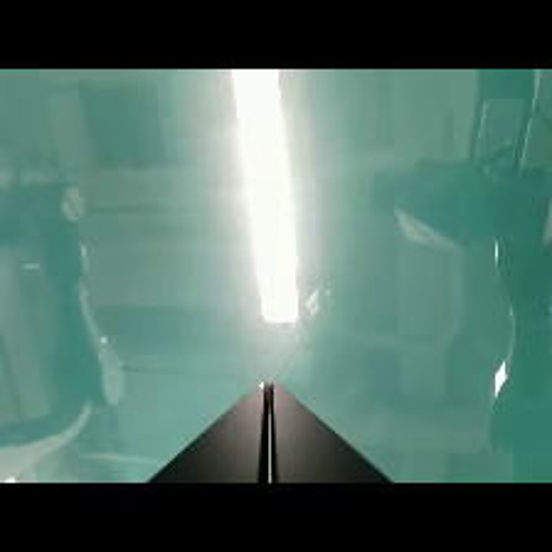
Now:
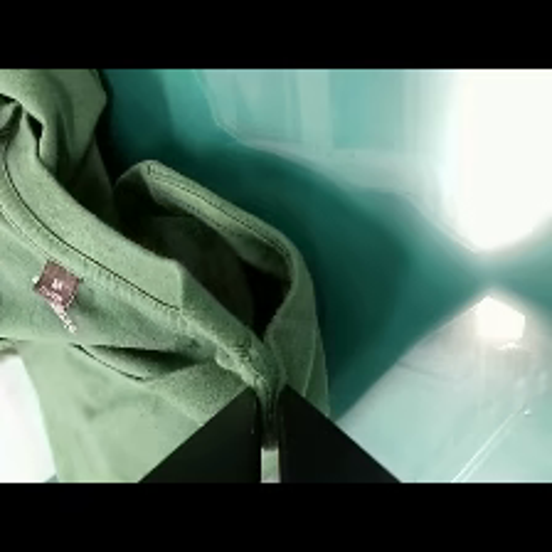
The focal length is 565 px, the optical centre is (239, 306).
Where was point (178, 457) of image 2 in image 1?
on the gripper
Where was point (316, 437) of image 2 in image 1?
on the gripper
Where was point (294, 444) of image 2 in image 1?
on the gripper
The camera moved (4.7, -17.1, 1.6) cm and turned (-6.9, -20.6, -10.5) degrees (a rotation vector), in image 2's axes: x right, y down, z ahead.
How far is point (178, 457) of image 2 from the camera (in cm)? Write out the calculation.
In image 1: it moves with the camera, so can't triangulate
Estimated depth ≈ 13.8 cm
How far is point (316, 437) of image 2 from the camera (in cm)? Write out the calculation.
In image 1: it moves with the camera, so can't triangulate
Estimated depth ≈ 14.9 cm
